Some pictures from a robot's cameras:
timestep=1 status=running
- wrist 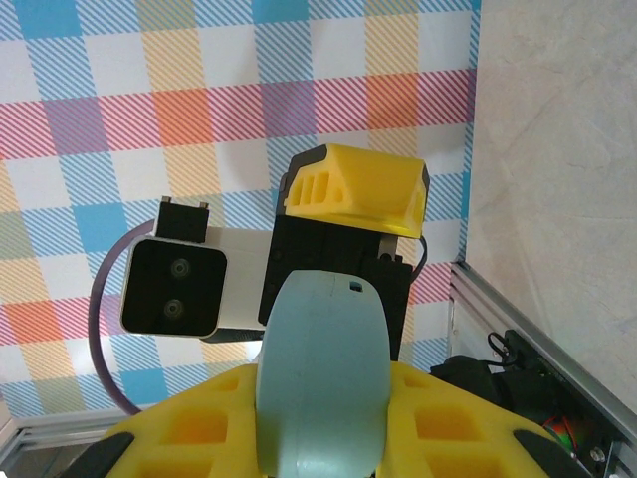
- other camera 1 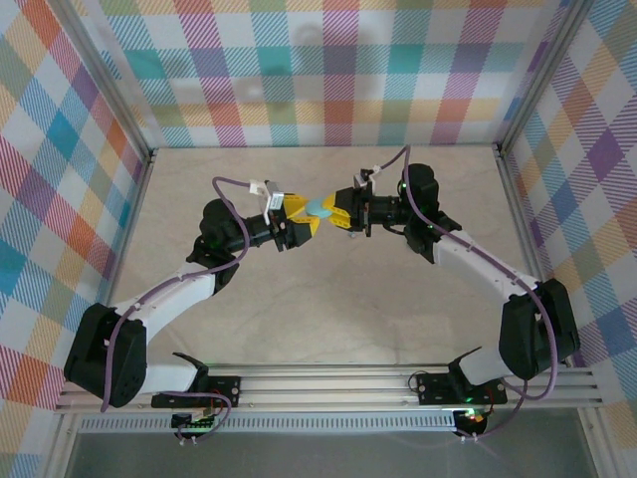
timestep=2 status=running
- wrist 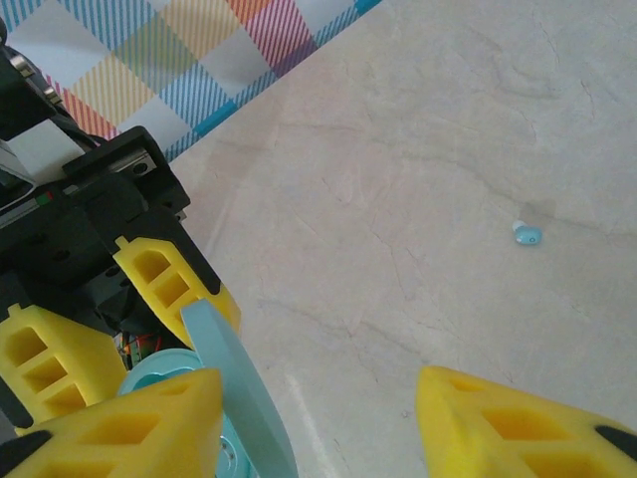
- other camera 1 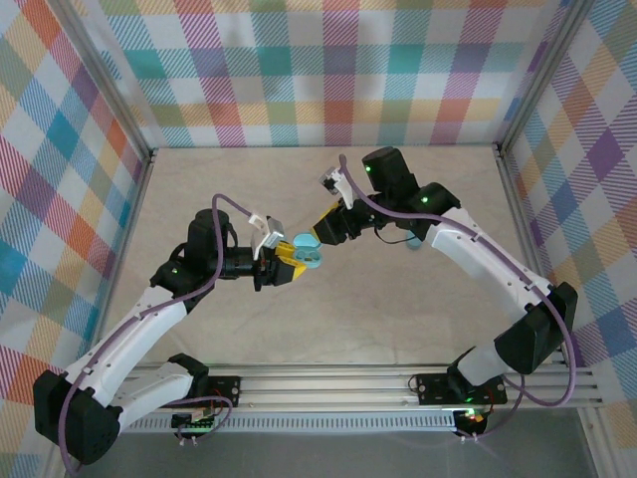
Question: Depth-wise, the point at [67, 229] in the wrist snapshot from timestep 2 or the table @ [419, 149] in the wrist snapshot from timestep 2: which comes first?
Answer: The point at [67, 229] in the wrist snapshot from timestep 2

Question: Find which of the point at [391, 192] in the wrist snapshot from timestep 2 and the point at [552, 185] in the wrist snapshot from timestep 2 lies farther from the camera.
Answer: The point at [391, 192] in the wrist snapshot from timestep 2

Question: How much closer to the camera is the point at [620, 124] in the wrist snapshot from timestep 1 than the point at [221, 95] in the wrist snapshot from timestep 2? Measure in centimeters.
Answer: 32.0cm

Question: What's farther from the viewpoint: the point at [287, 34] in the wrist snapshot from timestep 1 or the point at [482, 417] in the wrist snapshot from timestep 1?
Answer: The point at [287, 34] in the wrist snapshot from timestep 1

